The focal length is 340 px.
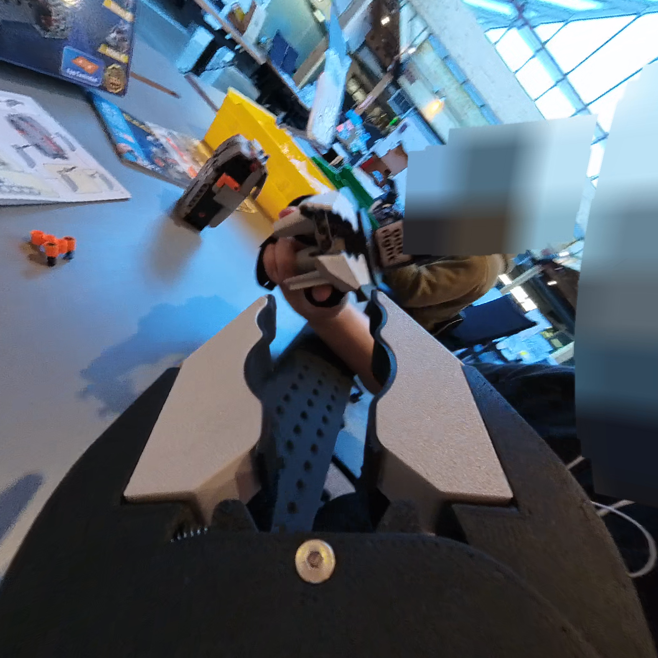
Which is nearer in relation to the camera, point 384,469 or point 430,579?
point 430,579

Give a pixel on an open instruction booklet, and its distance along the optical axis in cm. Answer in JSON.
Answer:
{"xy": [6, 147], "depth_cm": 26.9}

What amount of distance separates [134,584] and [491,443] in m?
0.07

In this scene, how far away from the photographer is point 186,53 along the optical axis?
4.09 meters

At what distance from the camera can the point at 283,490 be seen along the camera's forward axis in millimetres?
247

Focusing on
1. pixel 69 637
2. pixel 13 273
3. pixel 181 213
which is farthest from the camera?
pixel 181 213

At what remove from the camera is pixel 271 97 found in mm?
4452

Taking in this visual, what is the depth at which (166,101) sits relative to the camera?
0.62 m

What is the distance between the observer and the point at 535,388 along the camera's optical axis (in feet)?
1.25

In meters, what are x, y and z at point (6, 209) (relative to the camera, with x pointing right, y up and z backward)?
(-0.231, 0.087, -0.239)

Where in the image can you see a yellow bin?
(267,147)

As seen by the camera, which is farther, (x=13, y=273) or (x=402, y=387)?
(x=13, y=273)

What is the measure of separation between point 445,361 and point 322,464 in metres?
0.23

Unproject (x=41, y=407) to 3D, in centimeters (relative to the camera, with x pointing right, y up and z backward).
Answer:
(-15.6, -4.3, -18.3)

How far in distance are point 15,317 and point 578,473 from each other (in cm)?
42.5

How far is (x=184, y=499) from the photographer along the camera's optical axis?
0.06 metres

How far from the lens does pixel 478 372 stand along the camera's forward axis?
92mm

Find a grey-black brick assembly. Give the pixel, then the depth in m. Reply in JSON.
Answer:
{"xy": [223, 188], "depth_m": 0.388}

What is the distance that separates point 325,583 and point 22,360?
22.3cm

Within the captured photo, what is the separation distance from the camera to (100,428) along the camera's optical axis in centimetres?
19.9
